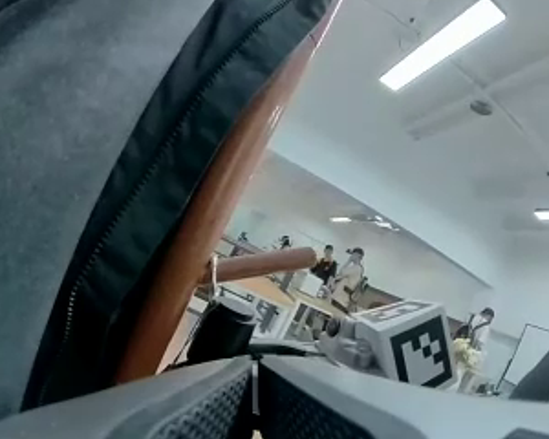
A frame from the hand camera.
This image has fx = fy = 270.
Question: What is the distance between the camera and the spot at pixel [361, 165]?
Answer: 3544 millimeters

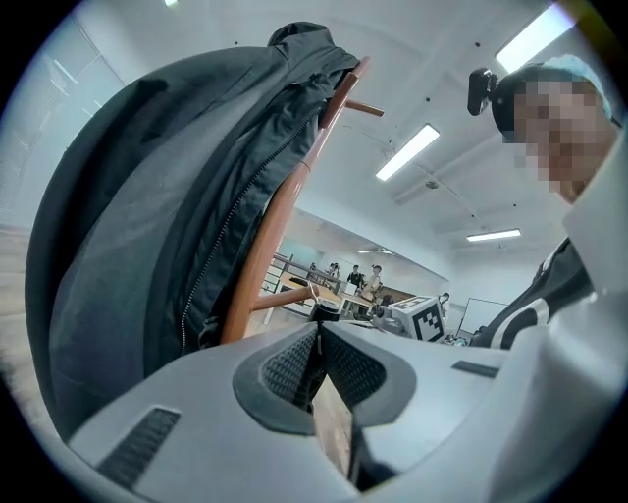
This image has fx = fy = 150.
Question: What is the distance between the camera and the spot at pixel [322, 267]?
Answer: 4285 millimeters

